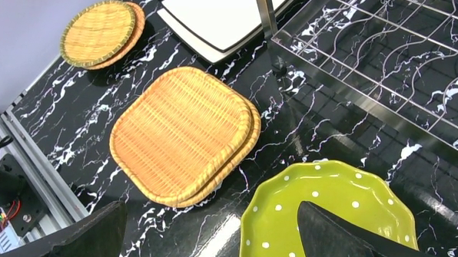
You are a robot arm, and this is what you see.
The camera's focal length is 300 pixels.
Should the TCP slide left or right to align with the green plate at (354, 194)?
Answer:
Right
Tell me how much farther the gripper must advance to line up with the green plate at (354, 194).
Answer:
About 0.127 m
